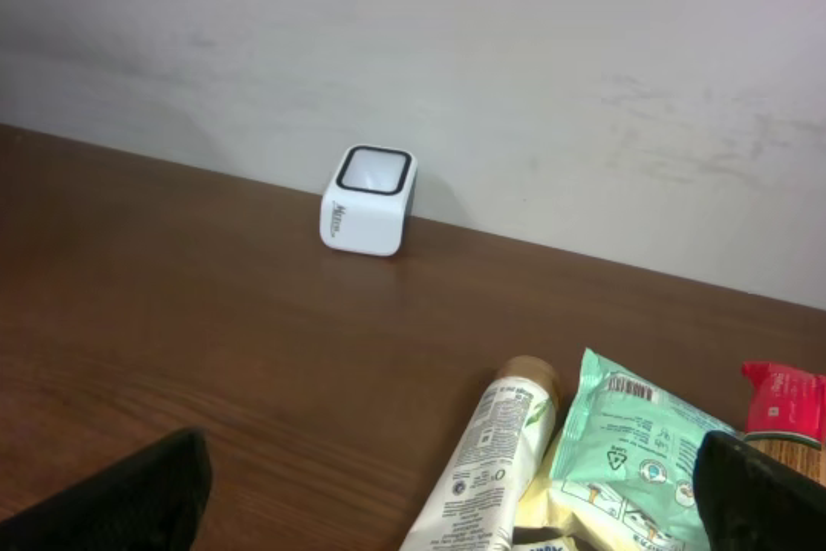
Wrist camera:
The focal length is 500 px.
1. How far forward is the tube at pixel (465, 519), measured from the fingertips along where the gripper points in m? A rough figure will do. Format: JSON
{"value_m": 0.10}
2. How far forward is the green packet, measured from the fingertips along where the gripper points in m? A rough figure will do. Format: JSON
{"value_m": 0.13}
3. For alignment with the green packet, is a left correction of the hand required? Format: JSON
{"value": false}
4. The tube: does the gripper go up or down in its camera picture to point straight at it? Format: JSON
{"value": "down"}
